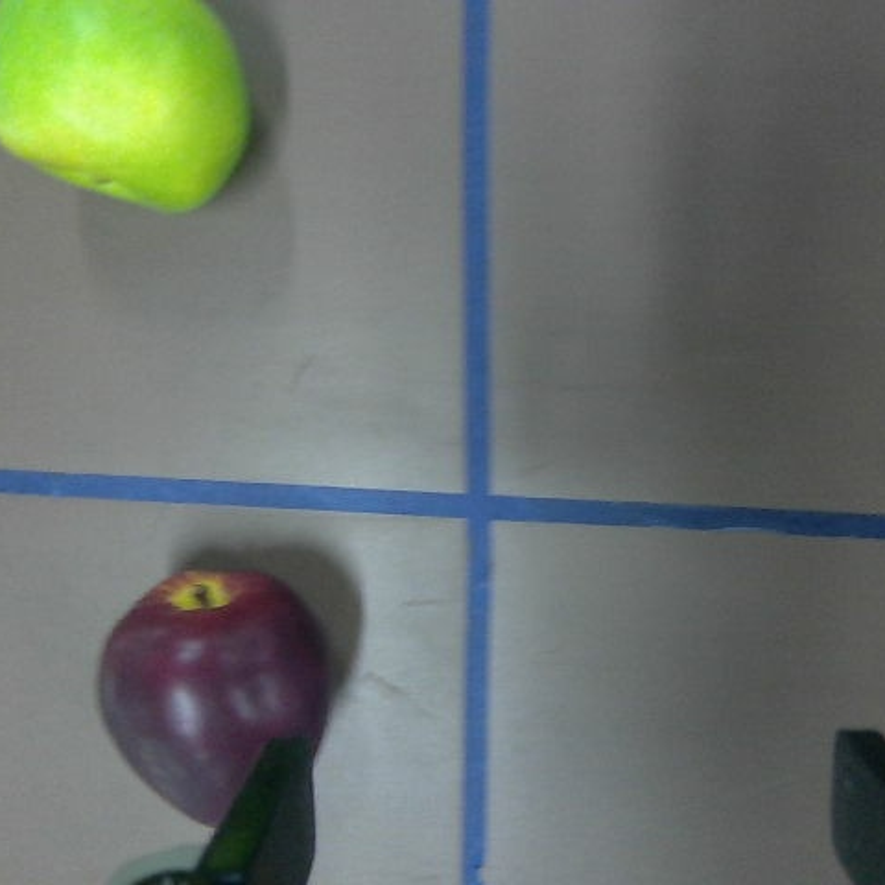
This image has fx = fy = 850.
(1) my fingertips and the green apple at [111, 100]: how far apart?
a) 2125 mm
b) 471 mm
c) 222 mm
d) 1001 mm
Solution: c)
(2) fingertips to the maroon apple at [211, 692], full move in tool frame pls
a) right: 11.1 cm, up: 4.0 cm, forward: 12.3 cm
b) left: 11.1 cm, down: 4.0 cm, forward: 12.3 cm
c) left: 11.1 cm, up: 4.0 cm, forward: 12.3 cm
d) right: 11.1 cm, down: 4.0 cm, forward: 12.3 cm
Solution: b)
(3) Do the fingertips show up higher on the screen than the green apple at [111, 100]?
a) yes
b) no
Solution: b)
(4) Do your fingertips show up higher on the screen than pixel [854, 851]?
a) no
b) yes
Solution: b)
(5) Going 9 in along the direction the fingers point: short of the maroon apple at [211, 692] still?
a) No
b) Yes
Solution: a)
